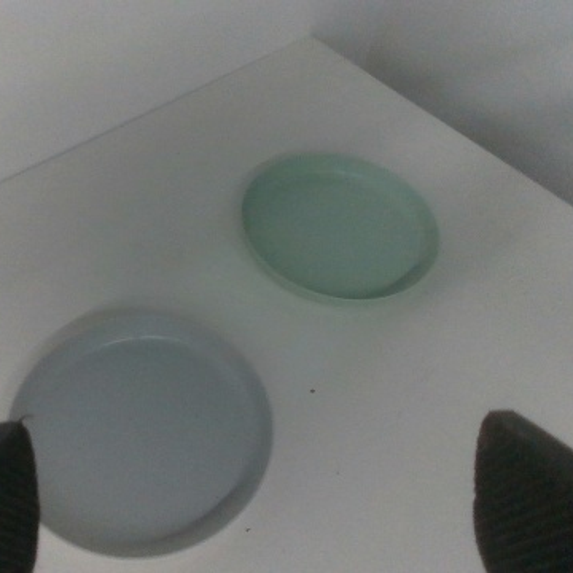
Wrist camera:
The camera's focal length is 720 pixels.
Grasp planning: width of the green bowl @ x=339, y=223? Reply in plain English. I'd estimate 18.5 centimeters.
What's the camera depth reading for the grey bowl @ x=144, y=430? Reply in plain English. 52.7 centimeters or so.
